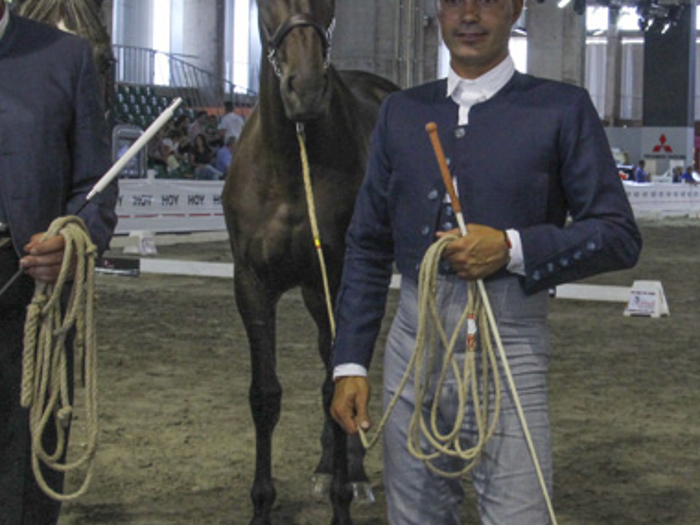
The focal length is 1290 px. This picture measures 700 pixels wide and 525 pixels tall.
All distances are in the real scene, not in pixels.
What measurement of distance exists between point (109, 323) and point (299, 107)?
5.64 metres

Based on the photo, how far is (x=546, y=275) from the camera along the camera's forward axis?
2.58m

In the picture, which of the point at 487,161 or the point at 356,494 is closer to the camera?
the point at 487,161

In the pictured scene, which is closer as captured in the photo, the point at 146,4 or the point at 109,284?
the point at 109,284

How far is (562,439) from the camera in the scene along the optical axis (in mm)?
6166

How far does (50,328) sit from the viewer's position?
2.68 metres

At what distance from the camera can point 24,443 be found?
9.12ft

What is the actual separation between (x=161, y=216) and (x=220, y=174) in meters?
3.63

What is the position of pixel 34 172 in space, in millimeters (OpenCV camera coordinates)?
(-660, -190, 2754)

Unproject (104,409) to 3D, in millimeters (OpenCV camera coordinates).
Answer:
(-1254, 752, 6749)

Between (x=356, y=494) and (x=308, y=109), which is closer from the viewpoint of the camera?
(x=308, y=109)

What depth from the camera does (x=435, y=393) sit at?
2674 mm

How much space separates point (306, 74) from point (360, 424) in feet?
6.02

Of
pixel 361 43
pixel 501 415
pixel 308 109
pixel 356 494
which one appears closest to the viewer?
pixel 501 415

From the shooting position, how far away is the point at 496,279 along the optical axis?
104 inches

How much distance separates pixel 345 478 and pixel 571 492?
1228 mm

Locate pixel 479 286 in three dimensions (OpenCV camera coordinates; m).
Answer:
(0.26, 0.05, 2.59)

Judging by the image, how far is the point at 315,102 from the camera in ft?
14.2

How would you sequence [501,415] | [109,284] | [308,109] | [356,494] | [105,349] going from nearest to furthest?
[501,415] < [308,109] < [356,494] < [105,349] < [109,284]

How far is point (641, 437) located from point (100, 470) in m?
2.54

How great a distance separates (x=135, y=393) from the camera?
23.5ft

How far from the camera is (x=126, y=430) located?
248 inches

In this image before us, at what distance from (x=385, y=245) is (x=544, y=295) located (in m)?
0.43
